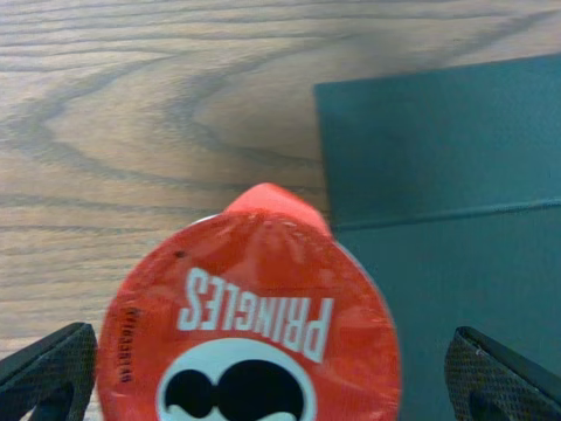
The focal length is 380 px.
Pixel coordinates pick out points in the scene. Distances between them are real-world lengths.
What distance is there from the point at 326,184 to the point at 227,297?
0.118 meters

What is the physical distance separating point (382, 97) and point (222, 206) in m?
0.103

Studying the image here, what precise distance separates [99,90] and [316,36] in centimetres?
12.6

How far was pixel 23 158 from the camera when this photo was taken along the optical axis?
0.680 ft

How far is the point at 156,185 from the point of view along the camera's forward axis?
0.201m

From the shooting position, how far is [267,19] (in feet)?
0.710

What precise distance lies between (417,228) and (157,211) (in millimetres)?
134

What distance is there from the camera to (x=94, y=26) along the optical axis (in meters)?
0.221

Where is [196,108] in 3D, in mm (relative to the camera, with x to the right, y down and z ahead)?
(-46, -56, 208)

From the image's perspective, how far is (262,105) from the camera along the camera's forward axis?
0.207 metres

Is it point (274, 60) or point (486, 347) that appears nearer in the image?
point (486, 347)

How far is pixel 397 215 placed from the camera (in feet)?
0.633

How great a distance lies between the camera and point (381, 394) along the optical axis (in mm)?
87

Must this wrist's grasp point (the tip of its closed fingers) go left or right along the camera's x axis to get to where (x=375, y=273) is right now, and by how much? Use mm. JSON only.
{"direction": "right", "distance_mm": 50}

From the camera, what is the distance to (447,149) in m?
0.198

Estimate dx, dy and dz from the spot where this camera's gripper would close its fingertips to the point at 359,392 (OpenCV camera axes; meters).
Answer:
(0.022, 0.008, -0.008)

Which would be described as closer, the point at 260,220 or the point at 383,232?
the point at 260,220

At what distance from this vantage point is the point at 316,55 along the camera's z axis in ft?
0.692

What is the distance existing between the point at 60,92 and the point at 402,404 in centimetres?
24.5

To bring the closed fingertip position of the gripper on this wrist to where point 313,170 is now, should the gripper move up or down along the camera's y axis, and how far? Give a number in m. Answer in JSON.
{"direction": "up", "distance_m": 0.055}

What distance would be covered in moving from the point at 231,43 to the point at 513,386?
20.4 centimetres

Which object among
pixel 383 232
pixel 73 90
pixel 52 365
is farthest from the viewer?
pixel 73 90

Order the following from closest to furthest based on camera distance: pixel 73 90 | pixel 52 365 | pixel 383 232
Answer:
pixel 52 365, pixel 383 232, pixel 73 90

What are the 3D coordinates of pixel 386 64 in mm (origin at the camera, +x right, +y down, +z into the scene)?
(58, -79, 208)

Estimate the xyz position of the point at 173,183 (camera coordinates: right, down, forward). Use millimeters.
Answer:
(-57, -15, 201)

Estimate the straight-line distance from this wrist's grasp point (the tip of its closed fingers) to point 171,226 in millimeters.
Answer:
117

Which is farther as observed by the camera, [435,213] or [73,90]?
[73,90]
